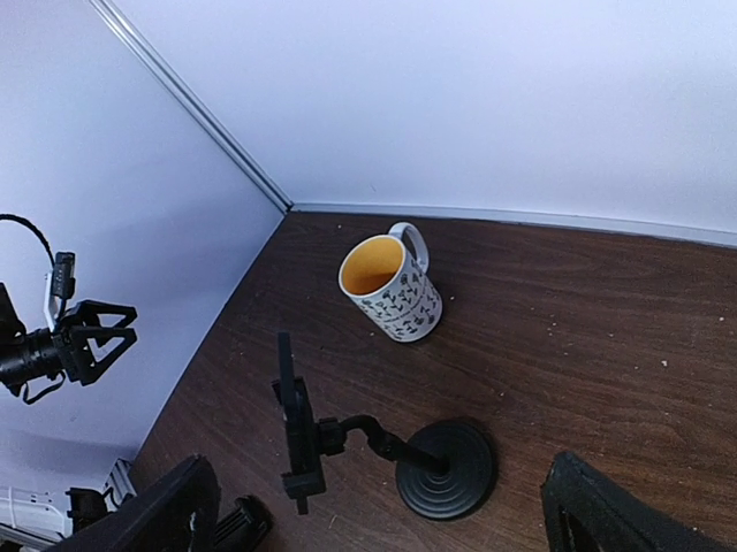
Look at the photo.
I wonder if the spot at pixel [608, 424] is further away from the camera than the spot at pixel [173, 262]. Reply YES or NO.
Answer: NO
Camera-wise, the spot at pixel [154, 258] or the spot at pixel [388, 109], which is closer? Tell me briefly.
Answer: The spot at pixel [388, 109].
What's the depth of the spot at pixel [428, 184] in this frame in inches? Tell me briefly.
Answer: That's 24.1 in.
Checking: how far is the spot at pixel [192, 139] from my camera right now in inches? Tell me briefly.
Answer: It's roughly 29.2 in from the lens.
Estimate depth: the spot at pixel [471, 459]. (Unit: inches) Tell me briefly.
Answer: It's roughly 14.0 in from the lens.
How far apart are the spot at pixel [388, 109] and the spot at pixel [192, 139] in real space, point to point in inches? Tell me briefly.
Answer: That's roughly 18.5 in.
